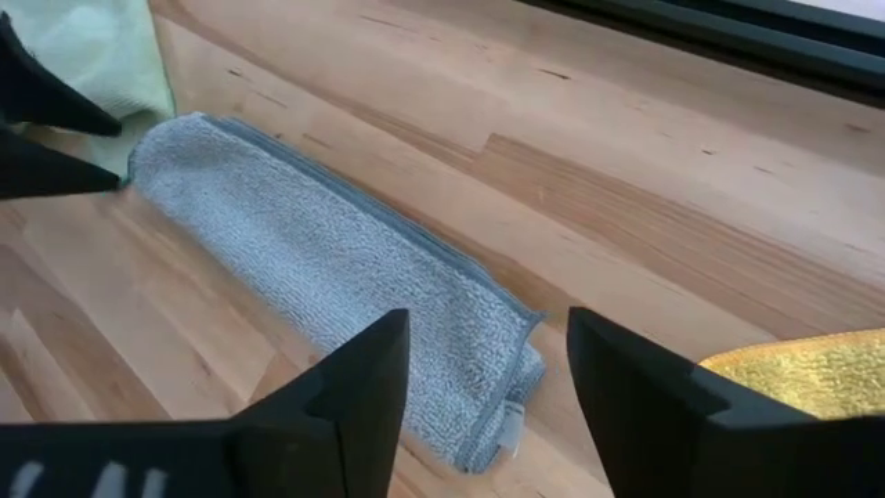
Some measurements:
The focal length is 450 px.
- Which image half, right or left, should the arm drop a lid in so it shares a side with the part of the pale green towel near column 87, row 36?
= left
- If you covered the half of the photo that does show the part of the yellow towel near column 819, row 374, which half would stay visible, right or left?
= left
